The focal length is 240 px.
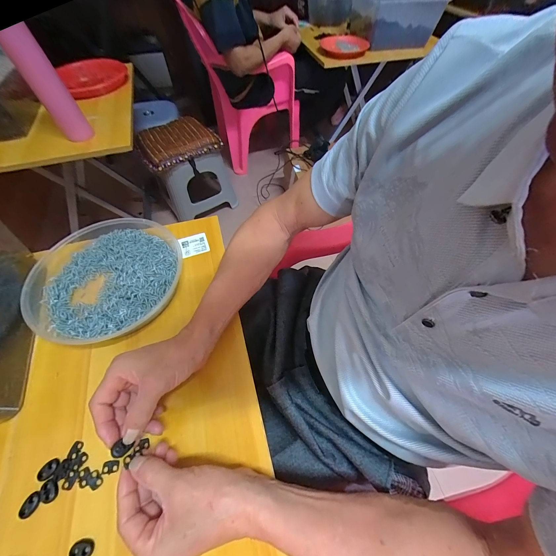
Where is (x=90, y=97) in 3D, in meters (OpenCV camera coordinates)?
(-0.582, -0.558, 0.752)

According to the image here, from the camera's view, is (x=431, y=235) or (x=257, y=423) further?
(x=257, y=423)

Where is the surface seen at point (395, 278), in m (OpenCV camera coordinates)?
(0.122, 0.001, 0.252)

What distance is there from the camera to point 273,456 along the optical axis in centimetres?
34.7

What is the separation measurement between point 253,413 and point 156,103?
1.427 metres

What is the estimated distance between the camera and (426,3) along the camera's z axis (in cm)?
93.2

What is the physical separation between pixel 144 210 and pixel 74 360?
1138 millimetres

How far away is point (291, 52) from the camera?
3.295 feet

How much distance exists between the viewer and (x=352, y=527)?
21.6 cm

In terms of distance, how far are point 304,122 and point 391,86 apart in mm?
1211

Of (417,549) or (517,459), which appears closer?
(517,459)

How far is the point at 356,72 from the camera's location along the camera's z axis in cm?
109.0

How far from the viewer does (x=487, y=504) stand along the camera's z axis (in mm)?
265

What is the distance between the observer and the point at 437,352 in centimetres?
22.0

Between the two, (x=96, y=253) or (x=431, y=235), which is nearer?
(x=431, y=235)

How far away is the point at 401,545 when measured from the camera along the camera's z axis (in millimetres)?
209

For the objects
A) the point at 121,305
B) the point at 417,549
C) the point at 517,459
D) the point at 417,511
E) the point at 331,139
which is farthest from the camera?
the point at 331,139

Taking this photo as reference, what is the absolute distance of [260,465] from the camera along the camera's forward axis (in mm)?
281

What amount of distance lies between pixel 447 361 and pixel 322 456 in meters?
0.214

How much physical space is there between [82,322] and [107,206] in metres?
0.768

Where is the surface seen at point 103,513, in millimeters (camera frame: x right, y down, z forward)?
(-188, 254, 262)

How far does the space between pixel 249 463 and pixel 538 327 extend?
0.987 ft

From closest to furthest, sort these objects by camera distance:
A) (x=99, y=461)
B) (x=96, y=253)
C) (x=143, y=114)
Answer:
(x=99, y=461), (x=96, y=253), (x=143, y=114)
